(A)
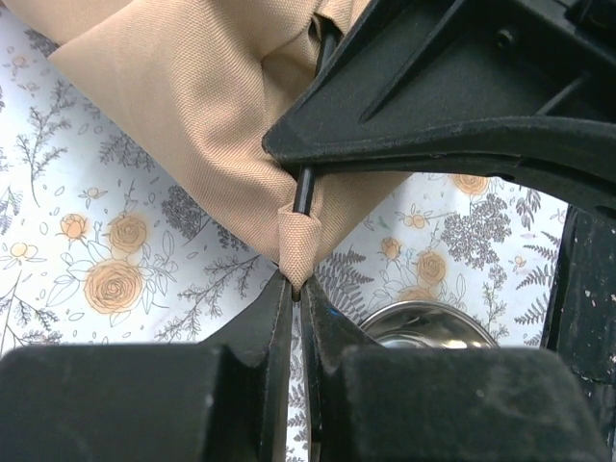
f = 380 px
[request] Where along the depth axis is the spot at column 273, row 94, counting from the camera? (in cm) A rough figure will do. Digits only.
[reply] 16
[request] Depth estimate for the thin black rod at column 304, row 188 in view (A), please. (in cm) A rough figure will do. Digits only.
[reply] 13
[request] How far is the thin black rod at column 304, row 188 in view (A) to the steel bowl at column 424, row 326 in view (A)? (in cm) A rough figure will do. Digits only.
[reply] 20
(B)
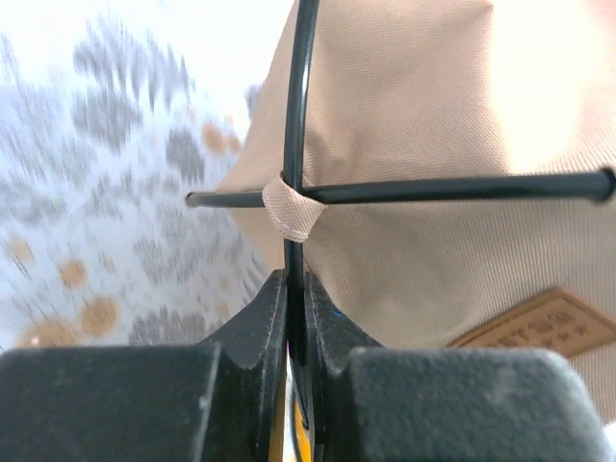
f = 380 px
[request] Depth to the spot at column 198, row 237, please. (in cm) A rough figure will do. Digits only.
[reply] 40
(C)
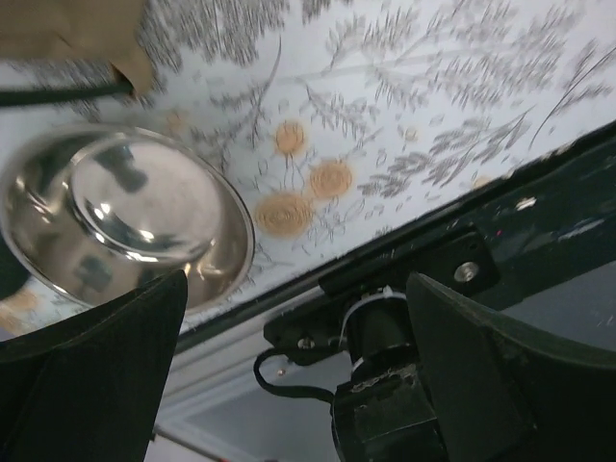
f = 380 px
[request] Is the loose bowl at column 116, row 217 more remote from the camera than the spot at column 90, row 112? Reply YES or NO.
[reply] YES
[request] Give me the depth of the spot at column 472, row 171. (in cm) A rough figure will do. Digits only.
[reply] 25
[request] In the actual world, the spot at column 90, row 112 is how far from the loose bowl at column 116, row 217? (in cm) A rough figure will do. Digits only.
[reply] 7
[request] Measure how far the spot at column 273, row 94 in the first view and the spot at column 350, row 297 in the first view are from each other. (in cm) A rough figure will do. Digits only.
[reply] 19
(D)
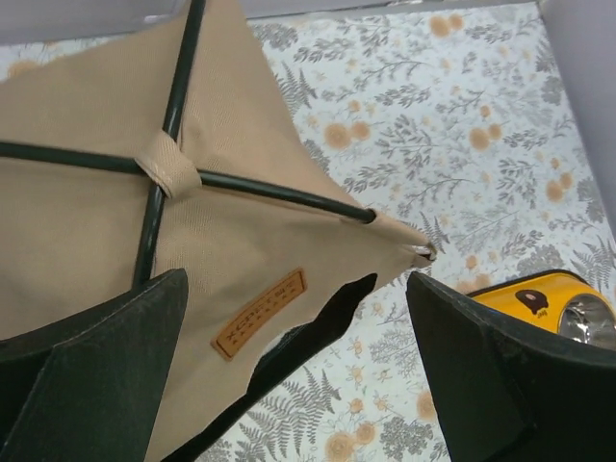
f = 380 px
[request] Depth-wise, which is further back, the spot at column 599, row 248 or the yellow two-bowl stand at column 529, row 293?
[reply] spot at column 599, row 248
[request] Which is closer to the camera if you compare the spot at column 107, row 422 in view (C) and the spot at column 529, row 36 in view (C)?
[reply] spot at column 107, row 422 in view (C)
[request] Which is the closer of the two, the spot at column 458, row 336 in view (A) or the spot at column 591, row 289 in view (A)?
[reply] spot at column 458, row 336 in view (A)
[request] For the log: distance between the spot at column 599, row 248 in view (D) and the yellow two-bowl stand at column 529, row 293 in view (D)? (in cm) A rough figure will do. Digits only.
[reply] 23
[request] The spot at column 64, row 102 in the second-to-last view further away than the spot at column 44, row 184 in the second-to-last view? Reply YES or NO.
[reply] NO
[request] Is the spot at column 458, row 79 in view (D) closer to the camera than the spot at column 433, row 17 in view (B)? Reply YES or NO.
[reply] NO
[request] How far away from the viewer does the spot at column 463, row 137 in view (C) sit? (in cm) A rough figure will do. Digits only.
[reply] 23
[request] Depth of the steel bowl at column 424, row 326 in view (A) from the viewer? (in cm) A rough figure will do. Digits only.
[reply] 29
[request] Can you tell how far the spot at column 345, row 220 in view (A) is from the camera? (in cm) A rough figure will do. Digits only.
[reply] 15
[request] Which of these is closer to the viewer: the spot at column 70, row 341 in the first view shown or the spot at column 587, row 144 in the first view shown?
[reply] spot at column 587, row 144 in the first view shown
